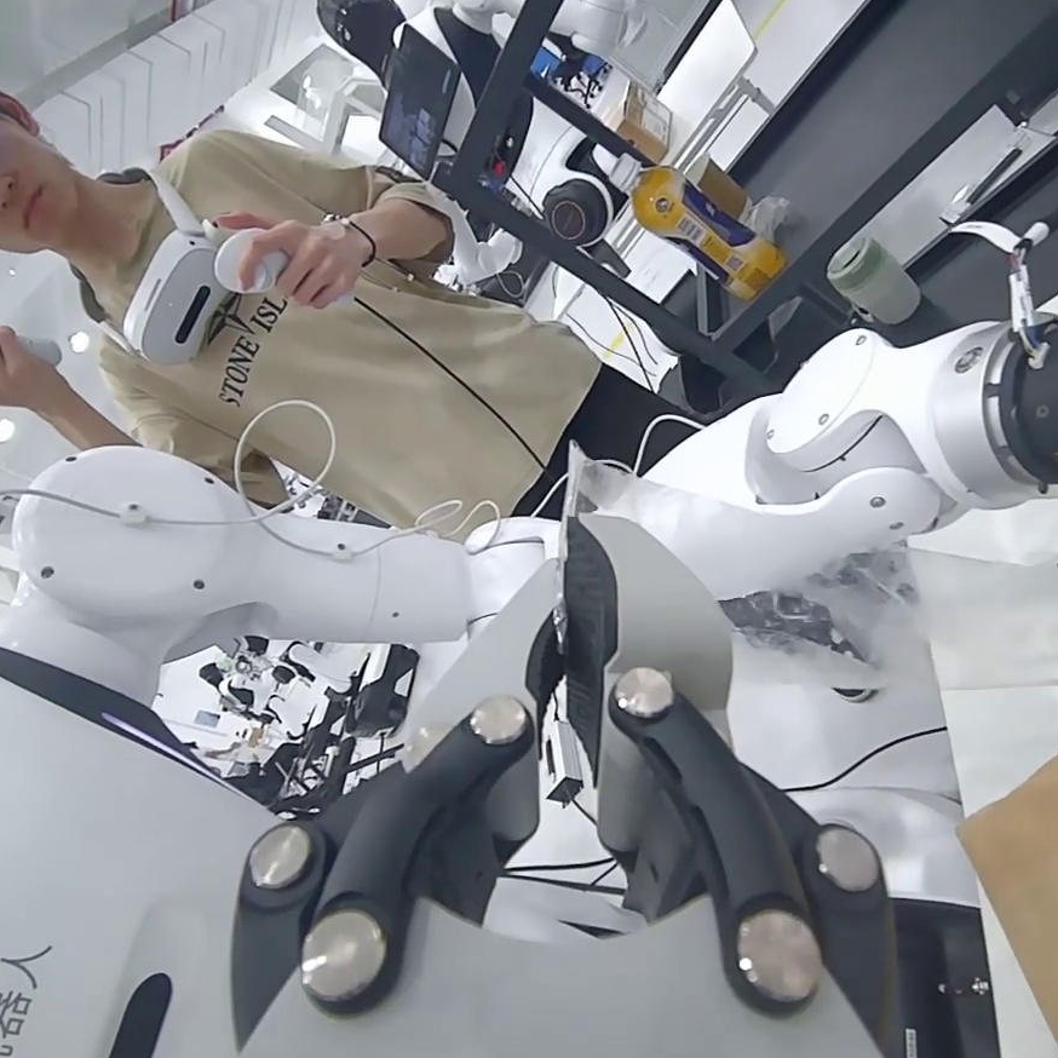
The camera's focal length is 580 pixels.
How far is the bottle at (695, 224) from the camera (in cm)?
60.1
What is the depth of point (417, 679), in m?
2.794
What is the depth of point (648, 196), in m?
0.558
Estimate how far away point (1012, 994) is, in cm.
31.7
